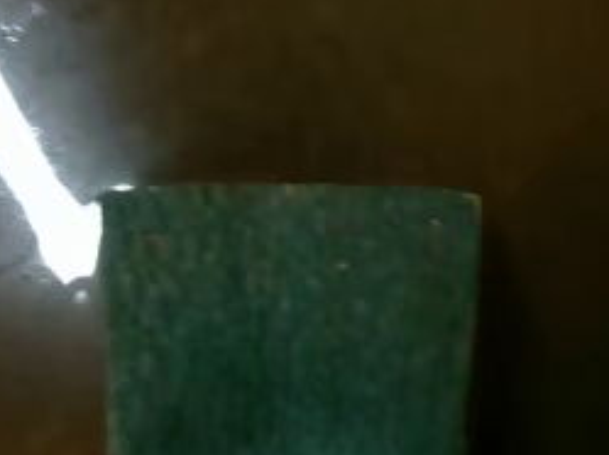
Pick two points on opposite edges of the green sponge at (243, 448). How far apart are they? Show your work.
True span ≈ 4.9 cm
Edges: (109, 449), (464, 448)
Span in pixels = √((464 − 109)² + (449 − 448)²) = 355 px
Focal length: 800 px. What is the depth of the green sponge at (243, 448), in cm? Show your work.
Depth = focal length × true span ÷ span in pixels = 800 × 4.9 ÷ 355 = 11.0 cm
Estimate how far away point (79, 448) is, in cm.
13.4
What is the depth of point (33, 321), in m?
0.134
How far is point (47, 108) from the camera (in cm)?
13.4
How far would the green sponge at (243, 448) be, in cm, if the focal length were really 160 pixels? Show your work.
Depth = focal length × true span ÷ span in pixels = 160 × 4.9 ÷ 355 = 2.2 cm
